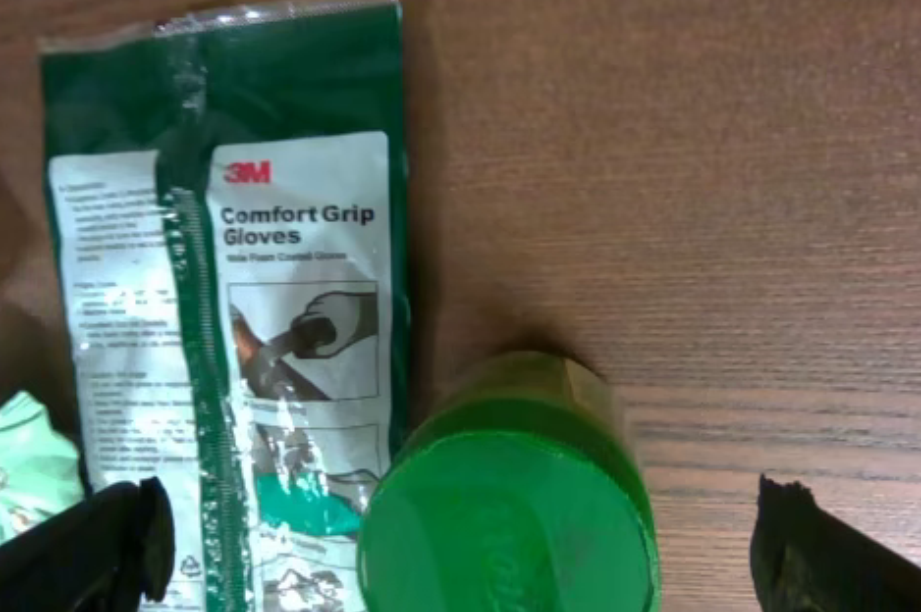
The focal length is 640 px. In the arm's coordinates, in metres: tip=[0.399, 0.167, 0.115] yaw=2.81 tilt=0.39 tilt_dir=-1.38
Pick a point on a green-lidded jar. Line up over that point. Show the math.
Green-lidded jar: pixel (509, 550)
Spot straight below the gripper: (481, 439)
Offset right in the picture ≈ 0.006 m
Offset up in the picture ≈ -0.024 m
Picture right, in the arm's axes = (cos(yaw), sin(yaw)) = (cos(2.81), sin(2.81)) = (-0.946, 0.326)
Picture up, in the arm's axes = (-sin(yaw), cos(yaw)) = (-0.326, -0.946)
Move = offset right × picture right + offset up × picture up = 0.006 × (-0.946, 0.326) + (-0.024) × (-0.326, -0.946) = (0.002, 0.025) m
New position = tip + move = (0.399, 0.167) + (0.002, 0.025) = (0.401, 0.192) m
Distance to move = √(0.002² + 0.025²) = 0.025 m
Already lined up (within 0.02 m)? 0.025 ≥ 0.02, so no
